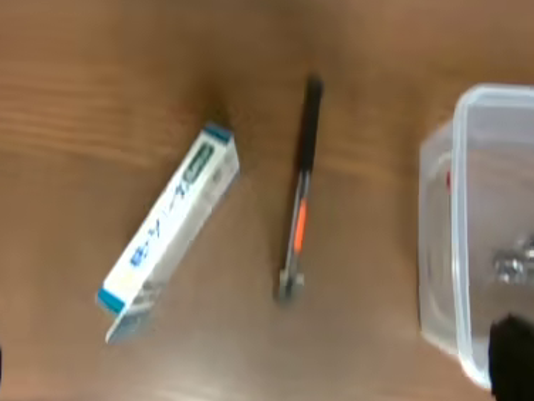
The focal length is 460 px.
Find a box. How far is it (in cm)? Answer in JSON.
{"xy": [135, 282], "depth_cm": 28.4}
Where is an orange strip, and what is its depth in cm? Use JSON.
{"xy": [303, 208], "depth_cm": 36.7}
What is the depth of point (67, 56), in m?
0.392
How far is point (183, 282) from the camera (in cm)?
36.2
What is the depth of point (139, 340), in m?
0.352
